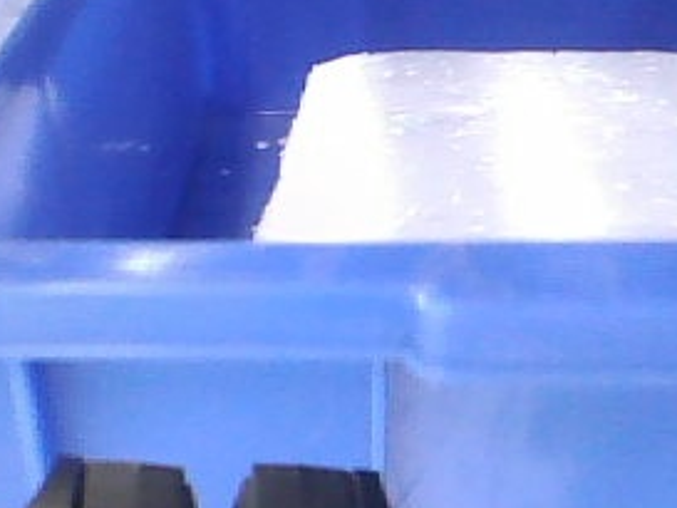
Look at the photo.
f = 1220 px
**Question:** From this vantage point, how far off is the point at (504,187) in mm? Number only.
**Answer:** 431

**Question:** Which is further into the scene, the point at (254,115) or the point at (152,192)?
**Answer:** point at (254,115)

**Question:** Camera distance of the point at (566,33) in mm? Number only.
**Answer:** 658

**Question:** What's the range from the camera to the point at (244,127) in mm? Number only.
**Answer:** 654

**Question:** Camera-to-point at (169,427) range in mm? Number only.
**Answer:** 229

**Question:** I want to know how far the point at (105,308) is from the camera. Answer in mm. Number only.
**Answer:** 197

